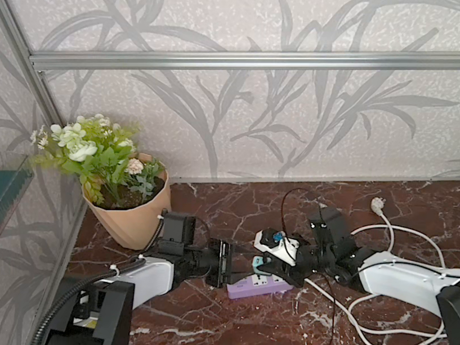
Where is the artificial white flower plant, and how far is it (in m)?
(100, 151), 0.887 m
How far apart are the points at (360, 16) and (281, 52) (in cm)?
18.9
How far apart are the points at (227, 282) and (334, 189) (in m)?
0.49
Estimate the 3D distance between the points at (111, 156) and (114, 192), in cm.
10.8
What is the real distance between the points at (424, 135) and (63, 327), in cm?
102.3
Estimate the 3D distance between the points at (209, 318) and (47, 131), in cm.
54.0
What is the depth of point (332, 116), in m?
1.11
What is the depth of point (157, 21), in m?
0.91
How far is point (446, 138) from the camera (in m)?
1.17
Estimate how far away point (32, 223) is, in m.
1.01
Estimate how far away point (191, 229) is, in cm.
81.1
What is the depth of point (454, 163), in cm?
123.3
